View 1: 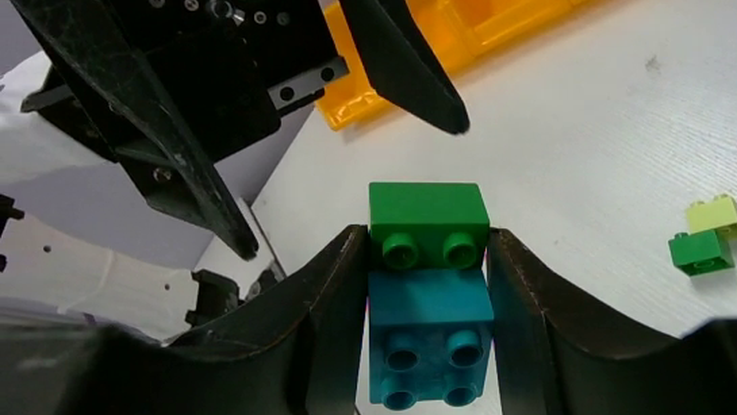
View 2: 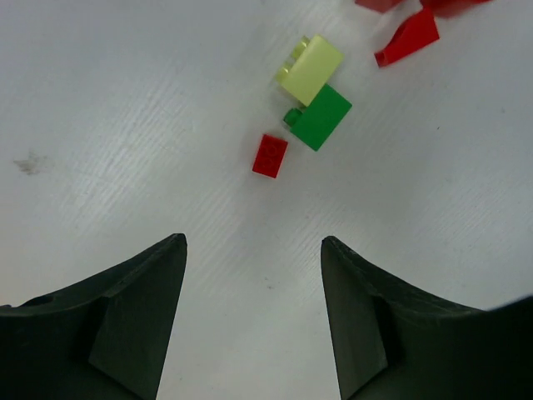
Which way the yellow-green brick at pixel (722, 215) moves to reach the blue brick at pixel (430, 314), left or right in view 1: left.
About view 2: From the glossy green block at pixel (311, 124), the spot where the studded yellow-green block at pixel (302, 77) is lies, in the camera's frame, 0.6 centimetres to the left, 2.3 centimetres up and 0.7 centimetres back.
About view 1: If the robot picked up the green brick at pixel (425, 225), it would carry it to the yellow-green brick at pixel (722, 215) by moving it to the right in the frame.
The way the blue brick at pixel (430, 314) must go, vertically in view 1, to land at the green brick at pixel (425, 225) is up.
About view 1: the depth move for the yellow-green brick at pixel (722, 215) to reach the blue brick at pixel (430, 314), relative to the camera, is closer
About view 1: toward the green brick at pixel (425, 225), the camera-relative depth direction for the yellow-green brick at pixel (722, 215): closer
